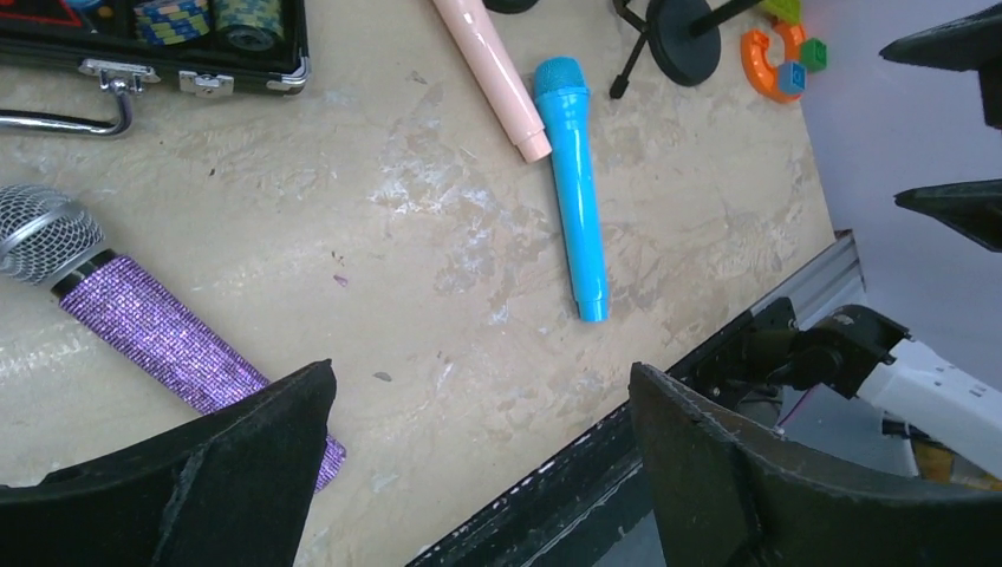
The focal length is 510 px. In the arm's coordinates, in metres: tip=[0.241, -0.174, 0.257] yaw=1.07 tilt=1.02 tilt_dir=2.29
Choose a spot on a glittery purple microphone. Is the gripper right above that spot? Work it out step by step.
Glittery purple microphone: at (57, 256)
Spot straight below the gripper: (322, 345)
Offset right in the picture ≈ -0.139 m
Offset up in the picture ≈ 0.047 m
Picture right, in the arm's axes = (cos(yaw), sin(yaw)) = (cos(1.07), sin(1.07)) = (0.480, 0.877)
Picture up, in the arm's axes = (-sin(yaw), cos(yaw)) = (-0.877, 0.480)
Move = offset right · picture right + offset up · picture up = -0.139 · (0.480, 0.877) + 0.047 · (-0.877, 0.480) = (-0.108, -0.099) m
Goal = tip + move = (0.241, -0.174) + (-0.108, -0.099) = (0.133, -0.273) m
Length of the move = √((-0.108)² + (-0.099)²) = 0.147 m
Lined up (within 0.02 m)? 0.147 ≥ 0.02, so no
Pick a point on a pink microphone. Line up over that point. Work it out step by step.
Pink microphone: at (468, 24)
Spot straight below the gripper: (322, 345)
Offset right in the picture ≈ 0.094 m
Offset up in the picture ≈ 0.252 m
Picture right, in the arm's axes = (cos(yaw), sin(yaw)) = (cos(1.07), sin(1.07)) = (0.480, 0.877)
Picture up, in the arm's axes = (-sin(yaw), cos(yaw)) = (-0.877, 0.480)
Move = offset right · picture right + offset up · picture up = 0.094 · (0.480, 0.877) + 0.252 · (-0.877, 0.480) = (-0.176, 0.203) m
Goal = tip + move = (0.241, -0.174) + (-0.176, 0.203) = (0.065, 0.029) m
Length of the move = √((-0.176)² + 0.203²) = 0.269 m
Lined up to begin with (within 0.02 m)? 0.269 ≥ 0.02, so no
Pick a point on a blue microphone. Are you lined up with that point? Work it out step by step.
Blue microphone: at (561, 93)
Spot straight below the gripper: (322, 345)
Offset right in the picture ≈ 0.177 m
Offset up in the picture ≈ 0.211 m
Picture right, in the arm's axes = (cos(yaw), sin(yaw)) = (cos(1.07), sin(1.07)) = (0.480, 0.877)
Picture up, in the arm's axes = (-sin(yaw), cos(yaw)) = (-0.877, 0.480)
Move = offset right · picture right + offset up · picture up = 0.177 · (0.480, 0.877) + 0.211 · (-0.877, 0.480) = (-0.100, 0.257) m
Goal = tip + move = (0.241, -0.174) + (-0.100, 0.257) = (0.141, 0.083) m
Length of the move = √((-0.100)² + 0.257²) = 0.276 m
Lined up (within 0.02 m)? 0.276 ≥ 0.02, so no
